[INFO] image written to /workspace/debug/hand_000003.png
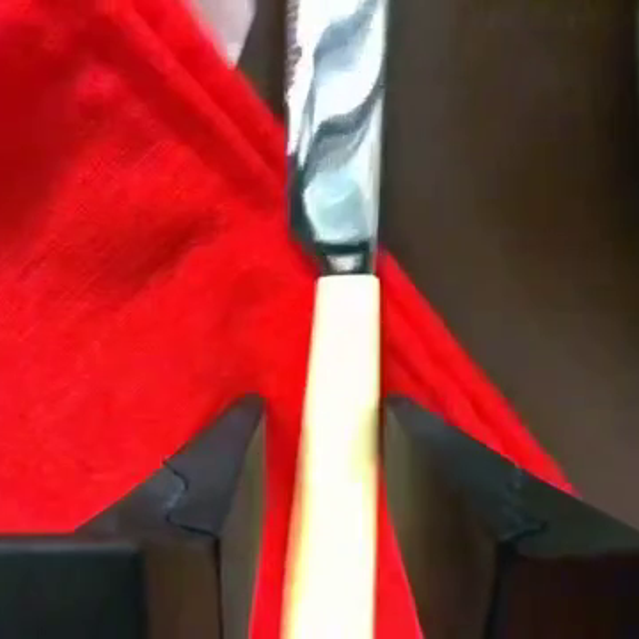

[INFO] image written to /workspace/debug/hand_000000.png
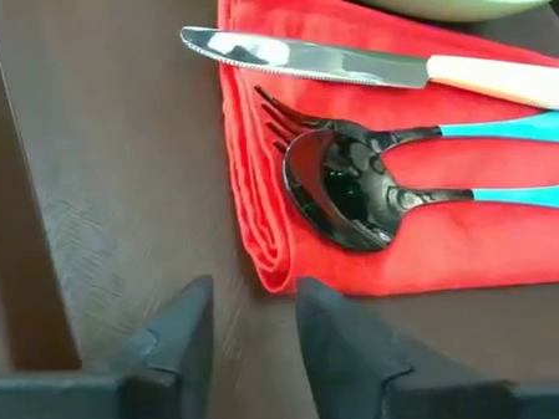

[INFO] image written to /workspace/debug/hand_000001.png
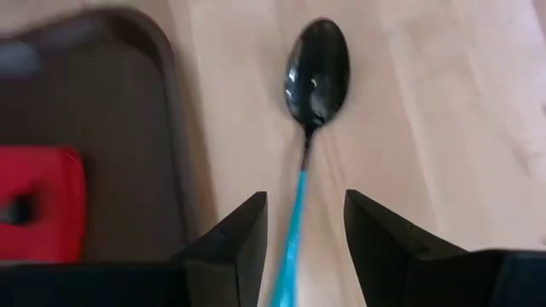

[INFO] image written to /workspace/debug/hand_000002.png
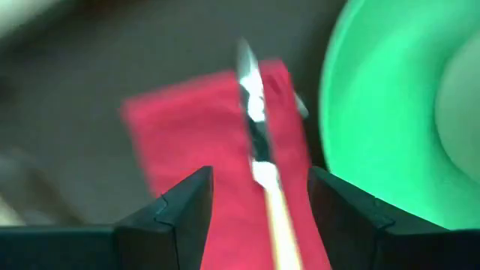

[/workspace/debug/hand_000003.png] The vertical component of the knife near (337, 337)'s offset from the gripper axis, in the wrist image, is two centimetres up.
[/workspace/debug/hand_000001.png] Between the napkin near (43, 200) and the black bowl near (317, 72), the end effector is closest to the black bowl.
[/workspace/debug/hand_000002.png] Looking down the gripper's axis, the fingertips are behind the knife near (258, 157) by seven centimetres.
